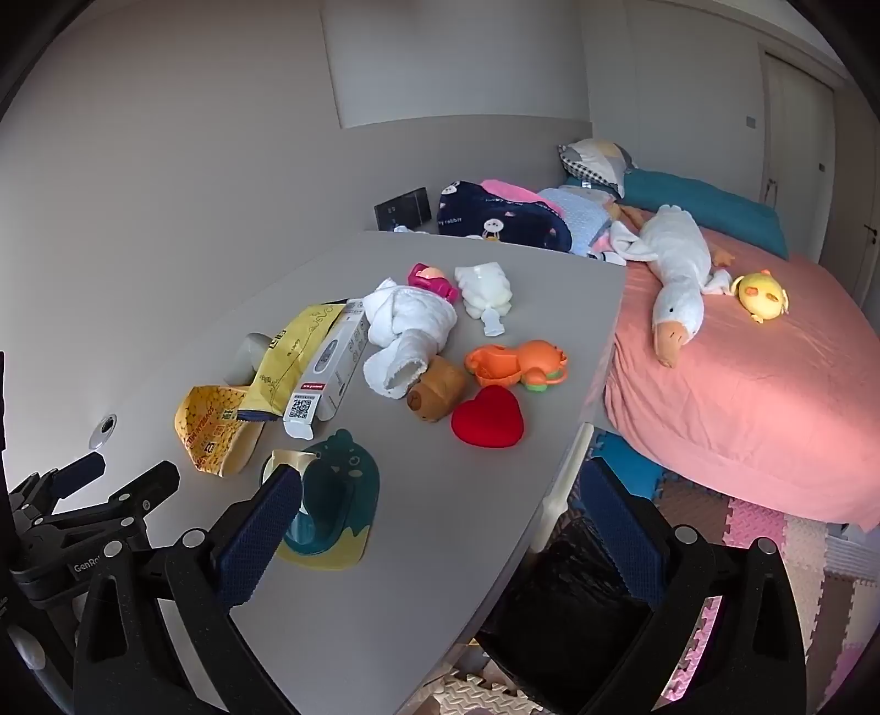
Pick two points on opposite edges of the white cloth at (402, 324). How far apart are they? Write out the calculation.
True size ≈ 9.1 cm
Endpoints: (372, 388), (420, 289)
Apparent size = √((420 - 372)² + (388 - 289)²) = 110 px
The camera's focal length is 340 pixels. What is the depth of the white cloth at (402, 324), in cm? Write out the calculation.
Distance = focal length · true size / apparent size = 340 · 9.1 / 110 = 28.1 cm
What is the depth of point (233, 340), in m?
0.377
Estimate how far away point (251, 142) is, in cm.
36.7
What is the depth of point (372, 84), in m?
0.489
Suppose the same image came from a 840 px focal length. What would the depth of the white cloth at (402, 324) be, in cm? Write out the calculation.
Distance = focal length · true size / apparent size = 840 · 9.1 / 110 = 69.5 cm
